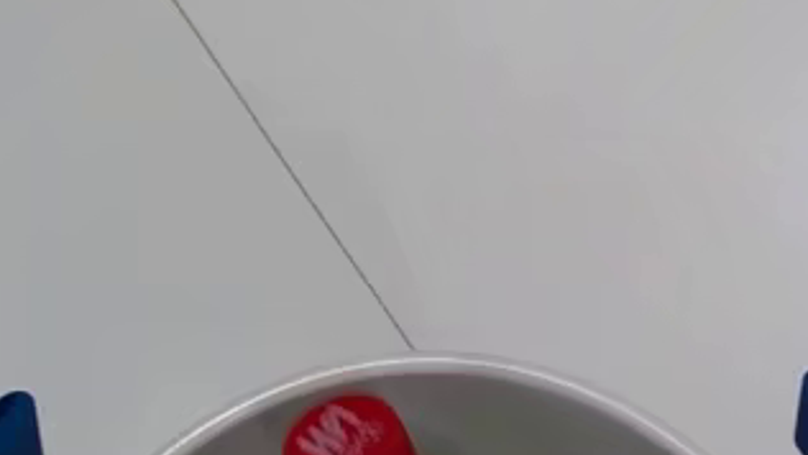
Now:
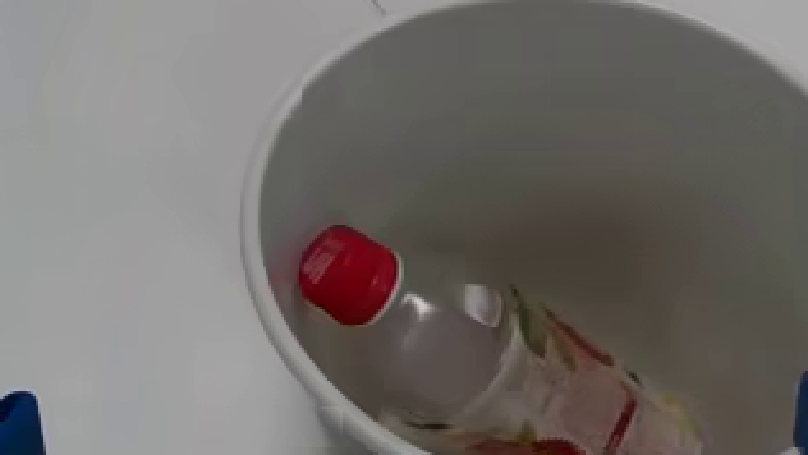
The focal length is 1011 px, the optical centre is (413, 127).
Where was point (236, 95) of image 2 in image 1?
[99, 267]
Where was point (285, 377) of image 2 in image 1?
out of view
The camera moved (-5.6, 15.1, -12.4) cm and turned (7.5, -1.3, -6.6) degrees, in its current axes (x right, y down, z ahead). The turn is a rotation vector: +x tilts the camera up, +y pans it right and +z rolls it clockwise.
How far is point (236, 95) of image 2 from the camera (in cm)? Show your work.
Match in image 1: (99, 267)
Lens distortion: small
With the camera's turn undone = (99, 267) rotated by (-7.5, 1.3, 6.6) degrees = (95, 366)
Disparity in y = 366 - 95 = 271 px
Pixels from centre = 366 - 127 = 239 px
Depth = (focal length * move down - pixels from centre * move ahead) / disparity = (1011 * 15.1 - 239 * (-12.4)) / 271 = (15266.1 - (-2963.6)) / 271 = 18229.7 / 271 = 67.3 cm
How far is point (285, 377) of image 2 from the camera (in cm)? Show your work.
Match in image 1: out of view, so can't triangulate
Depth ~ 52.9 cm
